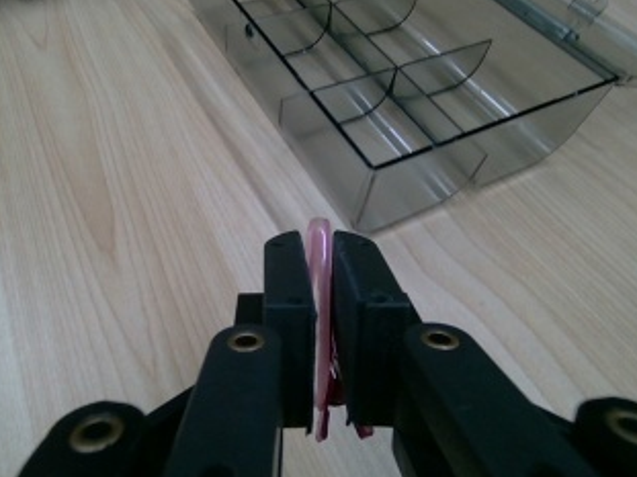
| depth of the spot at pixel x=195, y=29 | 10 in |
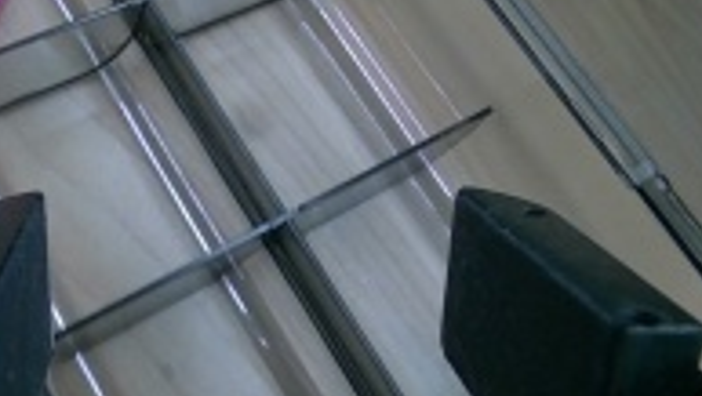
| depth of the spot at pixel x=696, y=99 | 10 in |
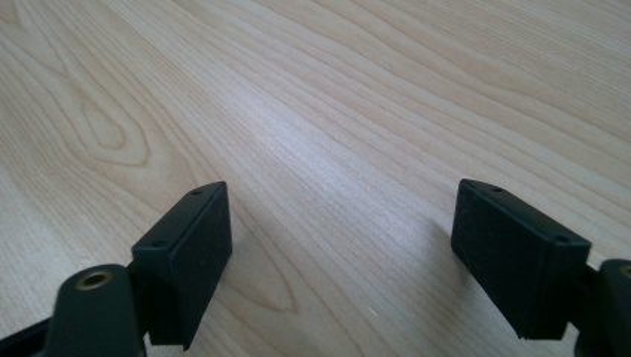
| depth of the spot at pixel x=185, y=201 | 3 in |
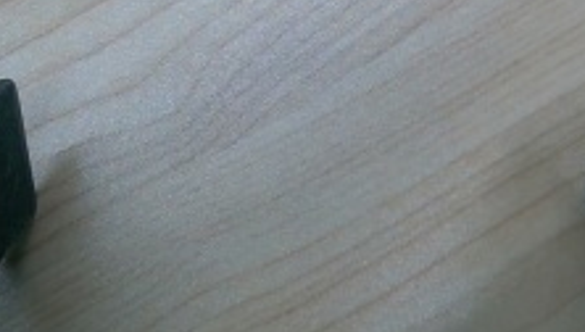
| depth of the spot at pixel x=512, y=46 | 4 in |
